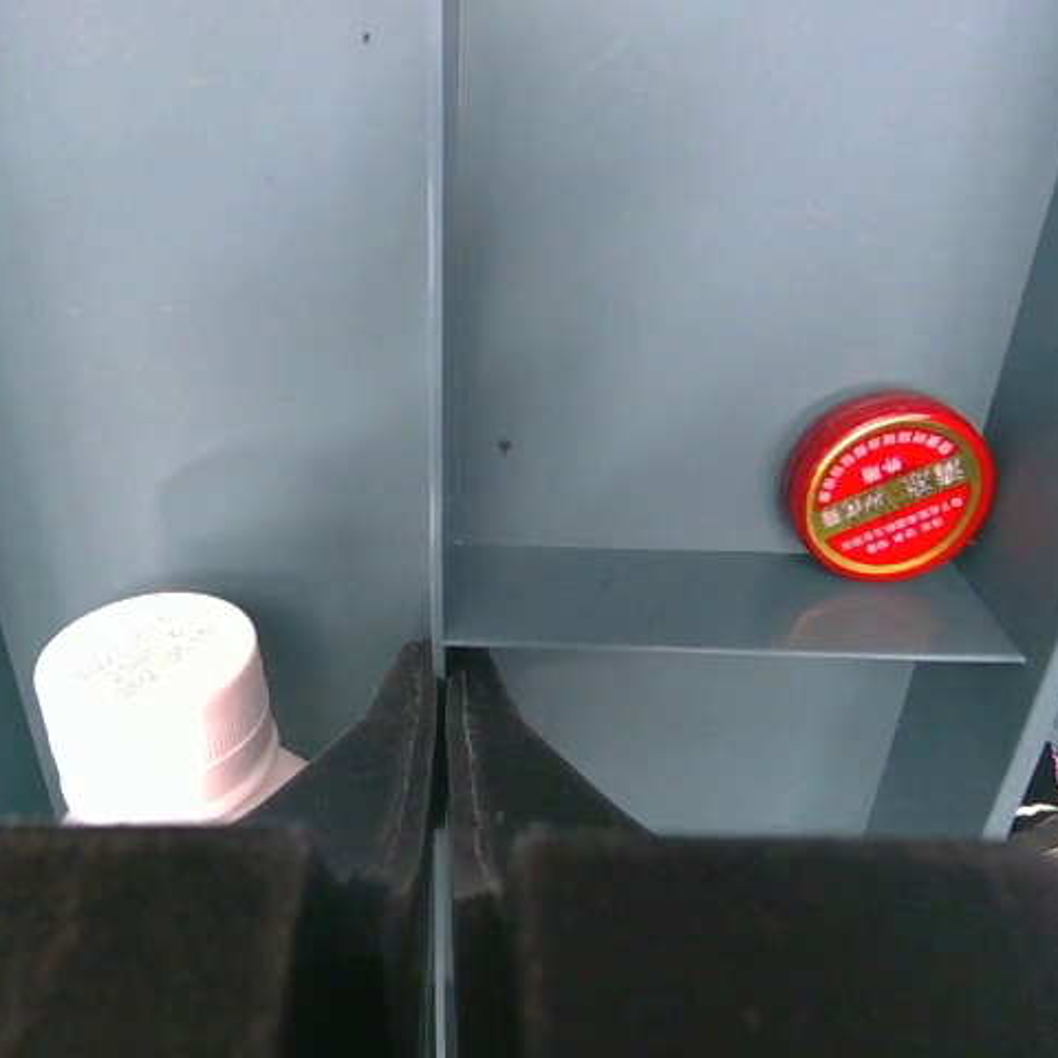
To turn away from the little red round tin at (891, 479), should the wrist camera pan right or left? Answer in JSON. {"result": "left"}
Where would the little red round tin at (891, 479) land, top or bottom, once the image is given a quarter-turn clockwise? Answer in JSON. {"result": "bottom"}
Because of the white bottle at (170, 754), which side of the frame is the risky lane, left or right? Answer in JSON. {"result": "left"}
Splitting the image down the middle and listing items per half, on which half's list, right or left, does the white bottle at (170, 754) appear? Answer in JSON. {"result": "left"}
